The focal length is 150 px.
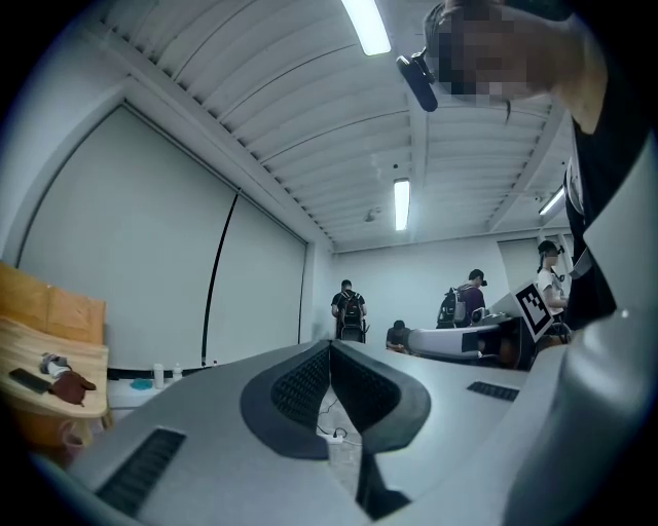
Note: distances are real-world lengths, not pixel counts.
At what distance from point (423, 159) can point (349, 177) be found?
0.990m

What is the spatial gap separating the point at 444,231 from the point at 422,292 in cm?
147.4

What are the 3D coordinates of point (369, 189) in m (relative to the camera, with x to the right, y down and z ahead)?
(0.652, -1.139, 2.214)

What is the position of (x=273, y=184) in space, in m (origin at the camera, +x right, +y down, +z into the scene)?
(-0.760, -1.140, 2.035)

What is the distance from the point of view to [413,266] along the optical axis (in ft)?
10.449

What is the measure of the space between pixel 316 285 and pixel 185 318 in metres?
2.208

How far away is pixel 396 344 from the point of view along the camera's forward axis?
2319 millimetres

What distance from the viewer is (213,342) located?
1.295 metres

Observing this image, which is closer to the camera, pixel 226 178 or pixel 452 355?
pixel 452 355

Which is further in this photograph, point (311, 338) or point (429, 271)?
point (429, 271)

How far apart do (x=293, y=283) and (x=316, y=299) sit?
22.12 inches

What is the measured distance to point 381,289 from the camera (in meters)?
3.306

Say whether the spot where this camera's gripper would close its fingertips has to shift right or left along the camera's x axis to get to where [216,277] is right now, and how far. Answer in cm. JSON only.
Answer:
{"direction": "left", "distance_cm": 118.3}

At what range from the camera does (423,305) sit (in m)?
2.868

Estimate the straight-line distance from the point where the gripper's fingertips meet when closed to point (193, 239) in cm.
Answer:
177.0

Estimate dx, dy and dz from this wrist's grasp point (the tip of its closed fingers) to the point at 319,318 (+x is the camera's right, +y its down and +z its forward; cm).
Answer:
(-16.0, 103.4, 284.5)

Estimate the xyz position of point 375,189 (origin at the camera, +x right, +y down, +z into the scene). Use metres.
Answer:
(0.746, -1.137, 2.198)

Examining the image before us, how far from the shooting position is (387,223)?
3015mm

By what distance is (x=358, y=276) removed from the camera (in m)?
3.600

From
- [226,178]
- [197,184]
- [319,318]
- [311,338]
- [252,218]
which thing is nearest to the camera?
[197,184]

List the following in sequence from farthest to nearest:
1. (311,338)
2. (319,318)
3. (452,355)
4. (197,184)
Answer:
(319,318), (311,338), (197,184), (452,355)

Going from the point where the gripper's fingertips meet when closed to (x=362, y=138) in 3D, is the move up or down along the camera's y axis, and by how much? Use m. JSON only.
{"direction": "up", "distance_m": 1.469}

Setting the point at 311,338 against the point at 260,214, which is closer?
the point at 260,214

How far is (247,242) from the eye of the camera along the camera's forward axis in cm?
189.1

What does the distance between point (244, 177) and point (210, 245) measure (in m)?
0.931

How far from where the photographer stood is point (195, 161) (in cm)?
121.2

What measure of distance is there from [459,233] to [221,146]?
4.414m
